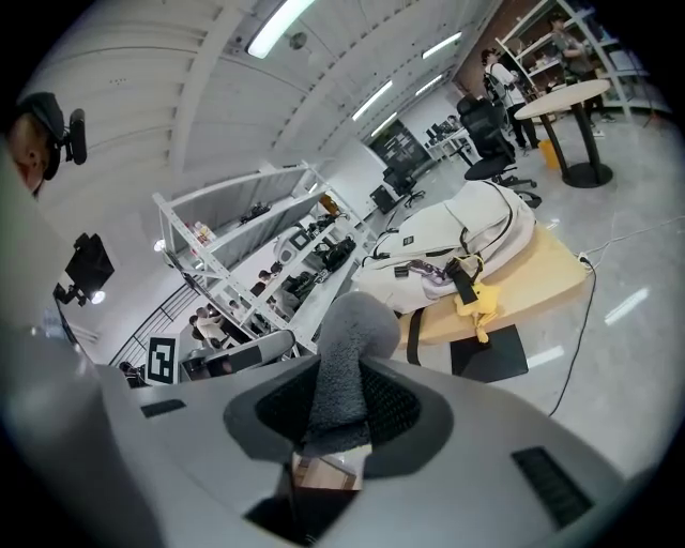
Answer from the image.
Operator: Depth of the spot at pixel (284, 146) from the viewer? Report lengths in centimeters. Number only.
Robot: 251.3
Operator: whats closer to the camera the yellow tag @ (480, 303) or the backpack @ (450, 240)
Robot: yellow tag
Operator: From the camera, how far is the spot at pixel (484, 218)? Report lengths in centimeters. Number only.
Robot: 26.1
